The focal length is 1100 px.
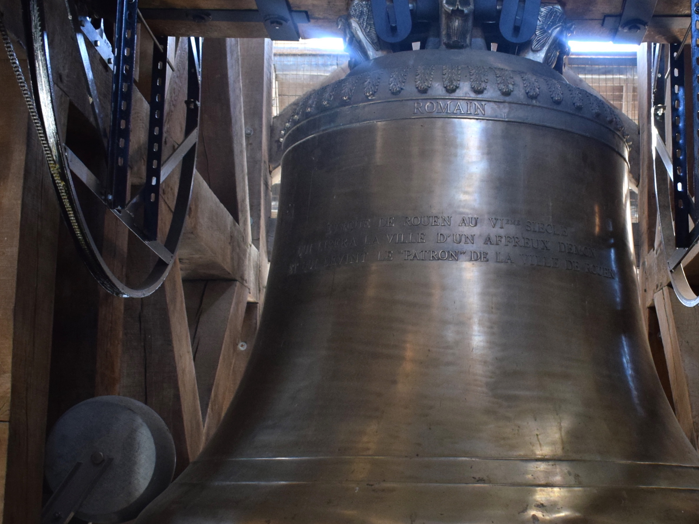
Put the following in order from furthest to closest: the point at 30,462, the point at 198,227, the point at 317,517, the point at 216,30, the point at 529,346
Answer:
the point at 198,227
the point at 216,30
the point at 30,462
the point at 529,346
the point at 317,517

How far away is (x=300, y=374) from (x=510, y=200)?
23.7 inches

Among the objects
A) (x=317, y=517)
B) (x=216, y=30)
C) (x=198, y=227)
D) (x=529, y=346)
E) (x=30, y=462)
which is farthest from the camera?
(x=198, y=227)

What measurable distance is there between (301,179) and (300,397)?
615 millimetres

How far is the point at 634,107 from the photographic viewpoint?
7812 millimetres

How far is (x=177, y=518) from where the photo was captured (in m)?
2.10

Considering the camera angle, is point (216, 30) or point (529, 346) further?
point (216, 30)

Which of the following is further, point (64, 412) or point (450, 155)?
point (64, 412)

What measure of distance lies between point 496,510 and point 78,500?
138 cm

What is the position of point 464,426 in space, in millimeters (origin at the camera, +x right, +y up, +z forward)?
(220, -316, 2096)

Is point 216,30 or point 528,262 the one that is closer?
point 528,262

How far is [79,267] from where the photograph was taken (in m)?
3.42

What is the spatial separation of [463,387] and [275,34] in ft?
5.34

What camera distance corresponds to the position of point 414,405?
216 cm

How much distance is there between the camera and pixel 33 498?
281 centimetres

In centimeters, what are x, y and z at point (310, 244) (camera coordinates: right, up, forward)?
(-9, 4, 260)

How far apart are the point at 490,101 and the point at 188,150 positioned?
1.81m

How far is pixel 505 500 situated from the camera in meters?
1.91

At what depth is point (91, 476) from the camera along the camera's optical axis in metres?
2.88

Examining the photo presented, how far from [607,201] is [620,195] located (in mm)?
71

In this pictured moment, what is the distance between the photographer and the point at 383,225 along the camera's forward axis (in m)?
2.46

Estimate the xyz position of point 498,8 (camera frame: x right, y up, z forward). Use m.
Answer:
(0.40, 0.68, 2.97)

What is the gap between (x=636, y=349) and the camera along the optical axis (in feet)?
8.14
